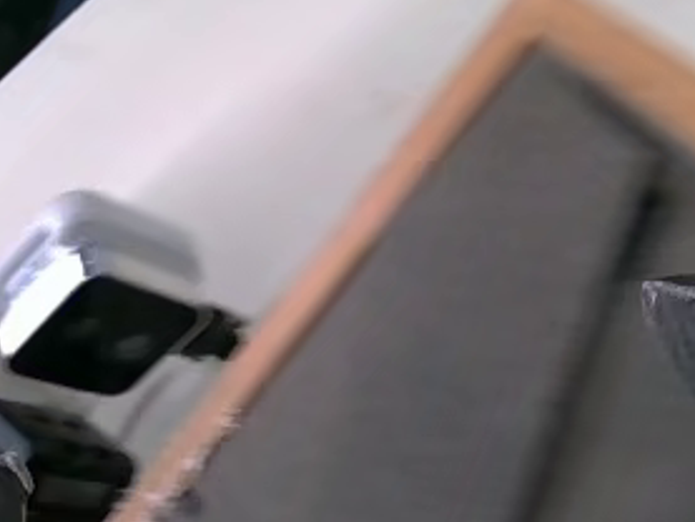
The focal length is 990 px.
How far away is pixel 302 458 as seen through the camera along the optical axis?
0.206 metres

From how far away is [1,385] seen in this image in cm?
23.7

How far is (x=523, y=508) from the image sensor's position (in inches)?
6.93

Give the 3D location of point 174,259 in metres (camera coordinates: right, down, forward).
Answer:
(-0.044, 0.000, 0.252)

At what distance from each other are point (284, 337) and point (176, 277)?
0.144ft

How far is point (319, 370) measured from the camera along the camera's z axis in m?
0.213

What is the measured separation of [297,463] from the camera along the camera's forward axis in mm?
206

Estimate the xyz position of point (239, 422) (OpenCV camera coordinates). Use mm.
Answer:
(-24, 36, 217)

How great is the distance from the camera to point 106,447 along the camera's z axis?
0.254 meters

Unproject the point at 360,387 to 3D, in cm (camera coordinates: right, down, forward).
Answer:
(0.2, 2.7, 20.7)

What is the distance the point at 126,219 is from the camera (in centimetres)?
24.1

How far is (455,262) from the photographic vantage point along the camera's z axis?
205 mm

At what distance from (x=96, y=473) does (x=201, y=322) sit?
0.049 m

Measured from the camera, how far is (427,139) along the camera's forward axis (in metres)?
0.222
